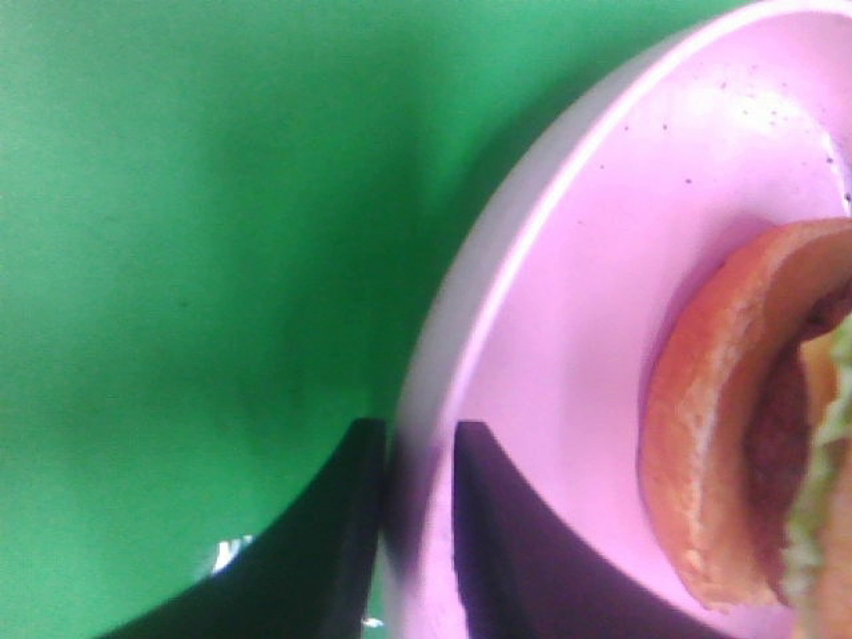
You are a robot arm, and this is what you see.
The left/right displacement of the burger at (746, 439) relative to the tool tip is 69 mm right.
